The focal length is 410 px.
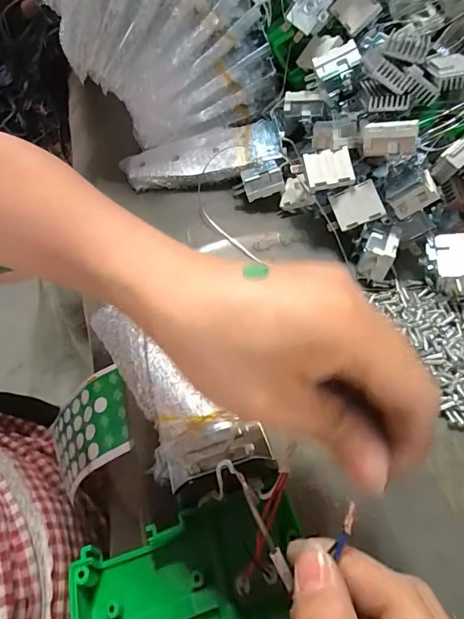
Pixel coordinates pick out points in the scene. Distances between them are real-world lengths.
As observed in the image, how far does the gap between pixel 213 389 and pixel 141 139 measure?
33.6 centimetres

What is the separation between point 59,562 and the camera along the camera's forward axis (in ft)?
0.991

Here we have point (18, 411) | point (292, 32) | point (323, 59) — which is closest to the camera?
point (323, 59)

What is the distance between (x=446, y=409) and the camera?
0.279 meters

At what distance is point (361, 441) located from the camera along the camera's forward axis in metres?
0.160

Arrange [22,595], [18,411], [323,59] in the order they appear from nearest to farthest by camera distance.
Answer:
[22,595] < [323,59] < [18,411]

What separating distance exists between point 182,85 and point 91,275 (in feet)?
0.917

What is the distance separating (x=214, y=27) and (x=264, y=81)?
8.0 centimetres

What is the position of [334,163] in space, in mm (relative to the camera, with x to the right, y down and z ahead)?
(79, -117, 314)

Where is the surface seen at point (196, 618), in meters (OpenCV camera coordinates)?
(-0.019, 0.147, 0.228)

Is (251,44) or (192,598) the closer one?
(192,598)

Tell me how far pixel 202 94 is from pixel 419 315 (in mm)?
282

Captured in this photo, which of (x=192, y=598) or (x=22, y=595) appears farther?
(x=22, y=595)

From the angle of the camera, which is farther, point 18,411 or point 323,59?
point 18,411

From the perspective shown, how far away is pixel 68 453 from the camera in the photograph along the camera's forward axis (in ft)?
1.005

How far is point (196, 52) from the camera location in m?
0.346

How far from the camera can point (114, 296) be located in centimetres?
17.4

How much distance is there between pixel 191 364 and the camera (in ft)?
0.518

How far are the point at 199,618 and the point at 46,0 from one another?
527 mm

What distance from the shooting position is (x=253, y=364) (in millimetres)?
147

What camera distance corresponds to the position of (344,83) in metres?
0.326

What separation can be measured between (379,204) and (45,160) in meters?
0.239

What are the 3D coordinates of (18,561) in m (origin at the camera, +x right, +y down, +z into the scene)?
(-0.135, 0.153, 0.276)
